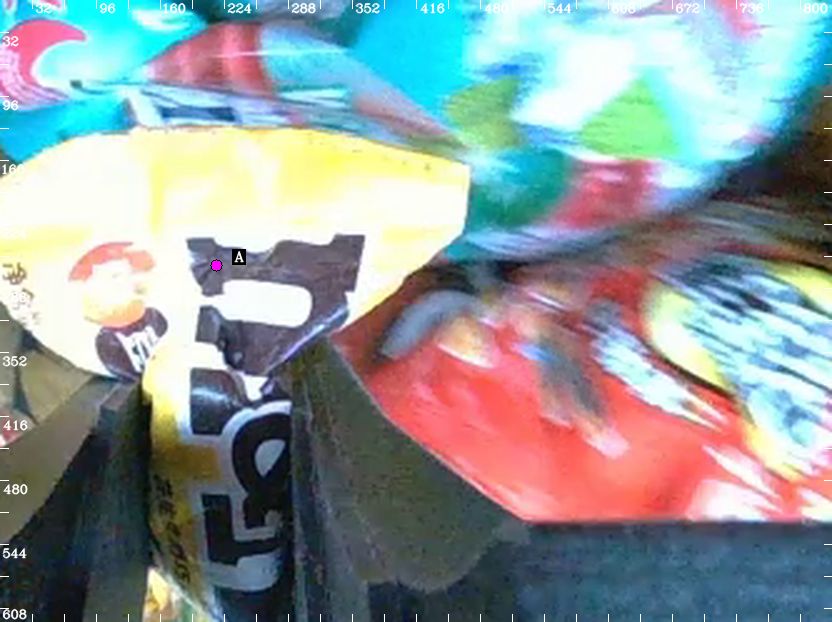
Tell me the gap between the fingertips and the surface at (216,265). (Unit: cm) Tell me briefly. The surface at (216,265) is 3.7 cm away.
